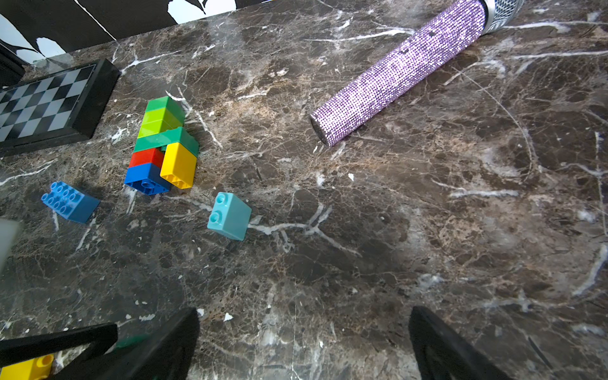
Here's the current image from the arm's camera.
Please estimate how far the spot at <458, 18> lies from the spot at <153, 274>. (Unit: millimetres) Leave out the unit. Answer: 377
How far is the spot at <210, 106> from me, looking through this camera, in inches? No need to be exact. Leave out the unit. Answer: 12
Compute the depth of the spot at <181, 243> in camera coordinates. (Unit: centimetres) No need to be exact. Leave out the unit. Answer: 23
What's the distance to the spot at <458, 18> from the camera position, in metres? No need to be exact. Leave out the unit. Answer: 0.20
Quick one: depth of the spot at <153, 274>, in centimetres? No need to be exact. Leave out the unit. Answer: 22
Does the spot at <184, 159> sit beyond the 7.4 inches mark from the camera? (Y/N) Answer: Y
